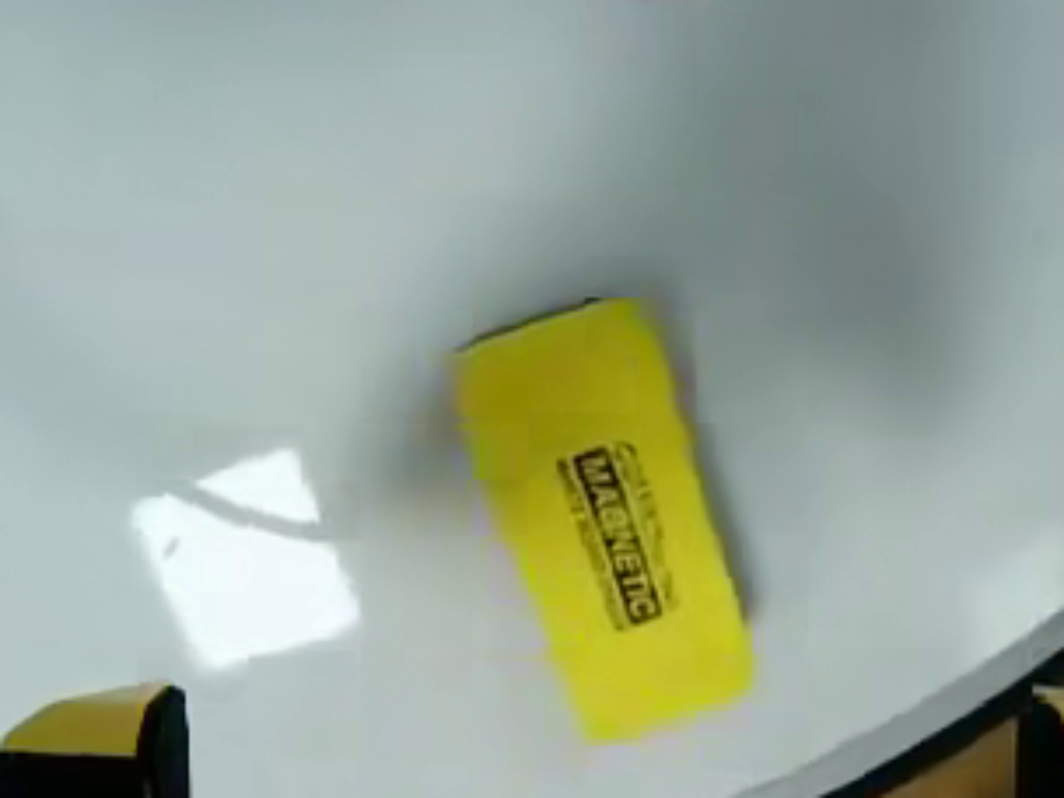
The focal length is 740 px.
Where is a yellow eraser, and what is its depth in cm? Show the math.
Position in the image: (572, 421)
Edges: (514, 552), (700, 490)
Apparent size = √((700 − 514)² + (552 − 490)²) = 196 px
Actual size ≈ 4.6 cm
Depth = focal length × actual size / apparent size = 740 × 4.6 / 196 = 17.4 cm
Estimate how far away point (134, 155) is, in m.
0.170
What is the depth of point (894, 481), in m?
0.214
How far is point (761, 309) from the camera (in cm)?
20.3
